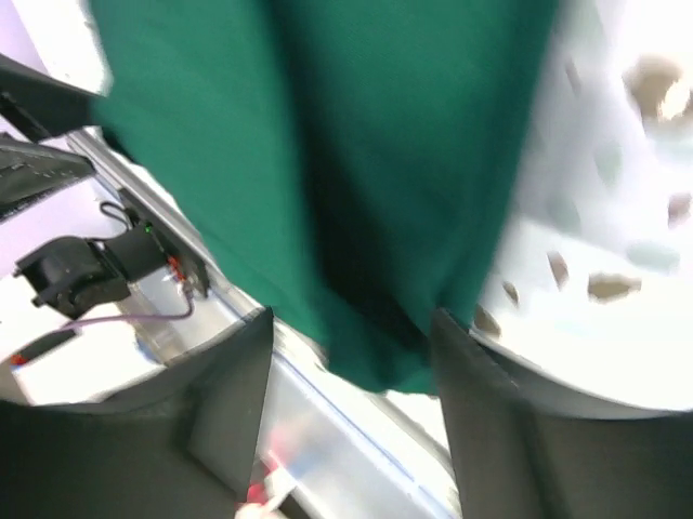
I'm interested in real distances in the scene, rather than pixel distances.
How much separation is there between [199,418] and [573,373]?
0.17 m

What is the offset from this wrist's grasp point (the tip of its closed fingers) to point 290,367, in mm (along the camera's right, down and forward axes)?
(-70, 94, 322)

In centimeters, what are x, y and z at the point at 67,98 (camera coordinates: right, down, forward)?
(-19.9, -11.6, 29.1)

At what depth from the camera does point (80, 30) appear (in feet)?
1.31

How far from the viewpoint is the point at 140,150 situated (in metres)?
0.26

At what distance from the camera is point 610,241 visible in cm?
14.9

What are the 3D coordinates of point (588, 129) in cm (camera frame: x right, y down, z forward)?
(7.5, -4.4, 13.5)

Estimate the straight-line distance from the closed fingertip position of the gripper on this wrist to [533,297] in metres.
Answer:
0.09

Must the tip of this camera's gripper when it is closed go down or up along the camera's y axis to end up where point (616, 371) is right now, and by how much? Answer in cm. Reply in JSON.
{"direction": "down", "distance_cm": 2.6}

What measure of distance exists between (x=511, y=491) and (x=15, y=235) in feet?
2.83

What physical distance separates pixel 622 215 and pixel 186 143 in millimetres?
195

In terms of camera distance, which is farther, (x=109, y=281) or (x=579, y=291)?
(x=109, y=281)

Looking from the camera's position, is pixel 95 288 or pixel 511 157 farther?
pixel 95 288

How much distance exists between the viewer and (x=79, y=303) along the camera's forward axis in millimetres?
475

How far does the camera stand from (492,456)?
7.9cm

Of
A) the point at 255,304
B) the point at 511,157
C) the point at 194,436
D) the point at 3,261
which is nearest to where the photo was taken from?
the point at 194,436

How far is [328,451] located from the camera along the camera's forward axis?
1.818 ft

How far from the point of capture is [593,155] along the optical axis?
138 millimetres

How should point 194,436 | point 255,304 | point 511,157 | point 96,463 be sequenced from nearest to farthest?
1. point 96,463
2. point 194,436
3. point 511,157
4. point 255,304

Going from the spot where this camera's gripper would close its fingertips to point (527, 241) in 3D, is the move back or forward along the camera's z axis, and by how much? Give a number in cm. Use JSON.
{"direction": "forward", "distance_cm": 2.4}

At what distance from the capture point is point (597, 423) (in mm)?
45

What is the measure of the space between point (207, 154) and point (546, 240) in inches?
6.24

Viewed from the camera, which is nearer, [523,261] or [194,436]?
[194,436]

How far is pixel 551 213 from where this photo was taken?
160mm

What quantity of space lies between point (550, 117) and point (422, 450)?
0.949ft

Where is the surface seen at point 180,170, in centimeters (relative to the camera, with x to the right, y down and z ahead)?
(-9.7, -5.3, 23.4)

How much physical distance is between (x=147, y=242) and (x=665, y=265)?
534 millimetres
